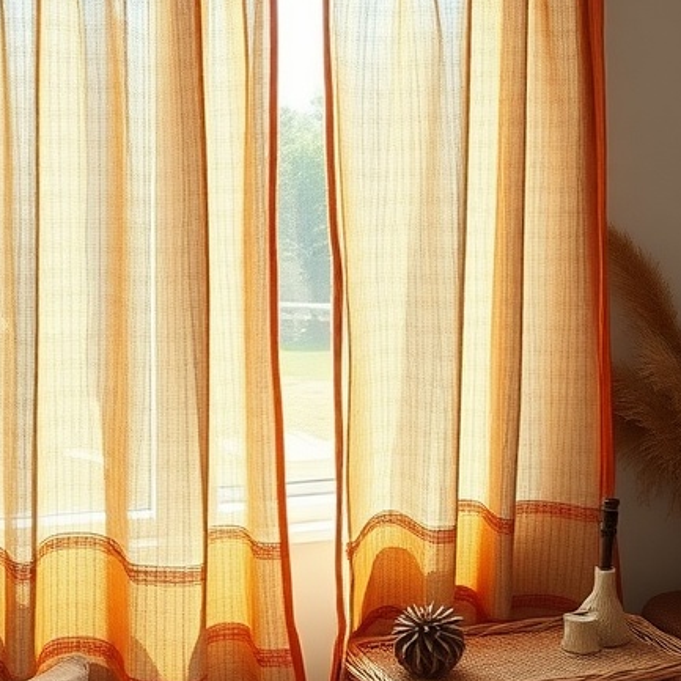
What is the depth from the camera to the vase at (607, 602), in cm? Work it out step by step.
Edge pixels: (596, 567), (613, 647)
Actual size parallel to the image plane ≈ 17.1 cm
Size in pixels = √((613 - 596)² + (647 - 567)²) = 82 px
Focal length ≈ 1370 px
Distance from the camera = focal length · actual size / size in pixels = 1370 · 17.1 / 82 = 285.7 cm
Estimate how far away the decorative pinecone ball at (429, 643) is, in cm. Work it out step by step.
Edge pixels: (429, 605), (429, 680)
Actual size parallel to the image plane ≈ 14.9 cm
Size in pixels = 680 - 605 = 75 px
Distance from the camera = focal length · actual size / size in pixels = 1370 · 14.9 / 75 = 272.2 cm
